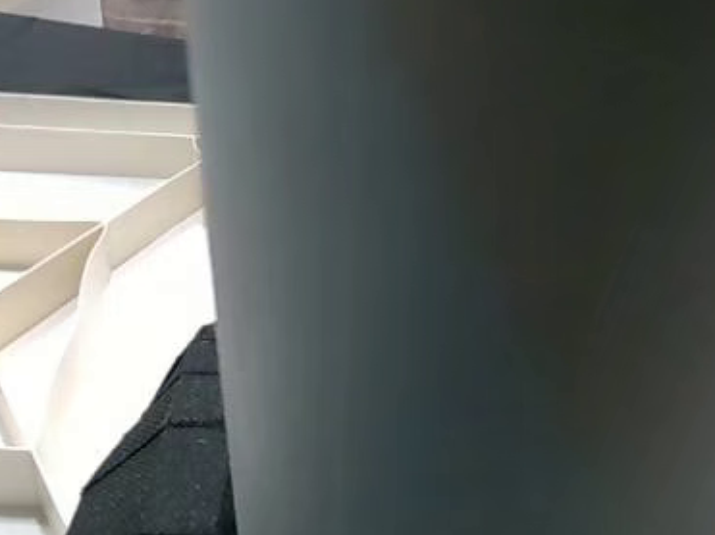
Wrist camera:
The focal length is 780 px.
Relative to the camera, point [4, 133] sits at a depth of 48.9 cm.
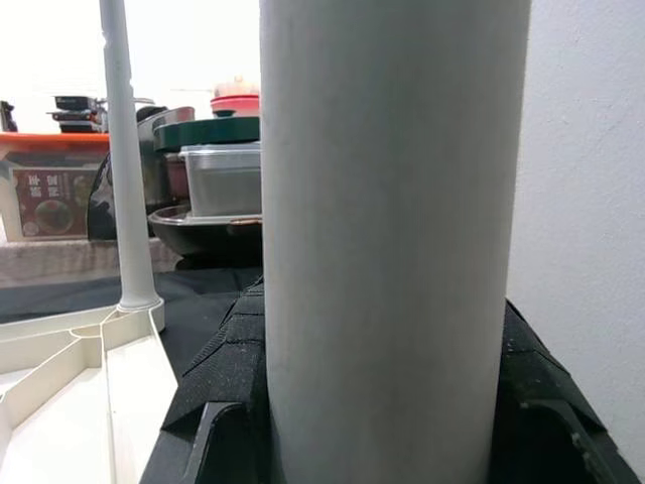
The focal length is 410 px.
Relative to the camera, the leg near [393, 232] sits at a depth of 5.6 cm.
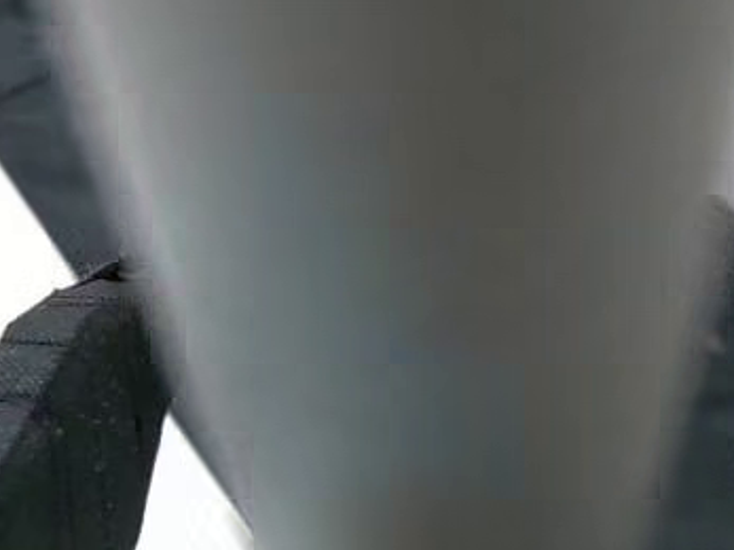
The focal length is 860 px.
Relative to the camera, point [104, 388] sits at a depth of 8.1 cm.
